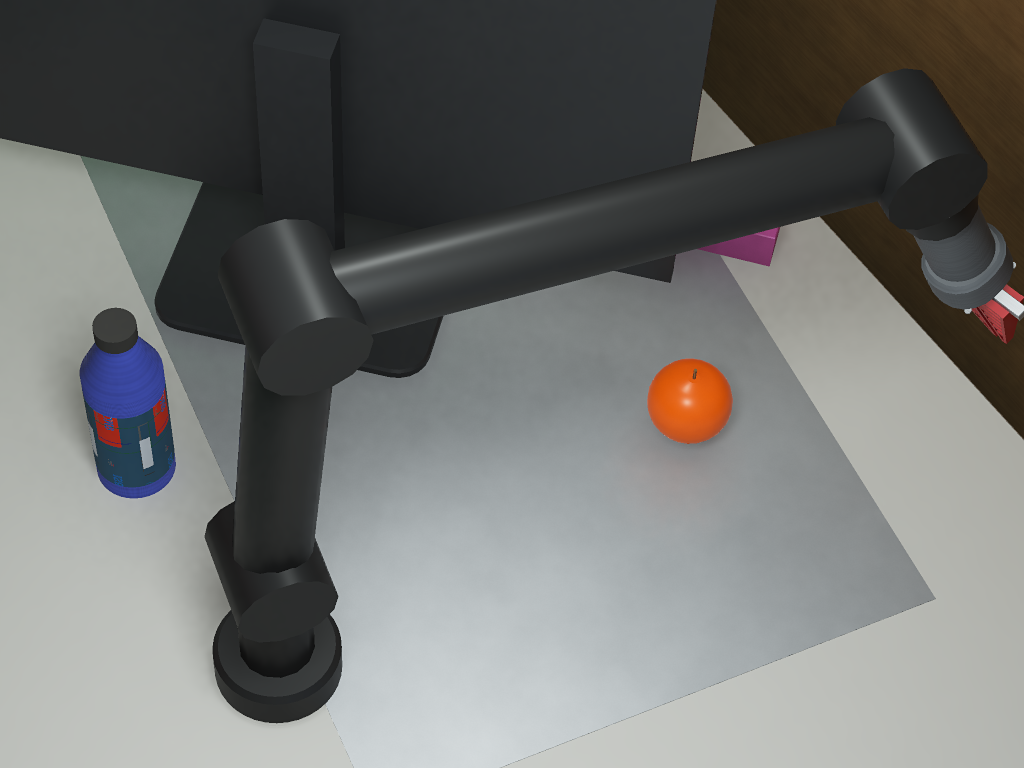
depth of pixel 652,271
[m] Round it. It's 1.7 m away.
Range to the monitor near 354,115, in m? Round it. 1.7 m or so.
please estimate depth for the bottle near 127,408
[m] Round it. It's roughly 1.6 m from the lens.
please estimate depth for pixel 280,661
[m] Round it. 1.6 m from the camera.
Compute the norm of the vector from the monitor near 354,115 to the bottle near 127,408. [m] Round it. Roughly 0.3 m.
Need depth of pixel 262,342 from the camera. [m] Round it. Estimated at 1.3 m.
For this image, is pixel 511,333 less than 3 m away from the camera? yes
What's the straight distance from pixel 652,271 over to pixel 262,342, in m? Round it. approx 0.5 m
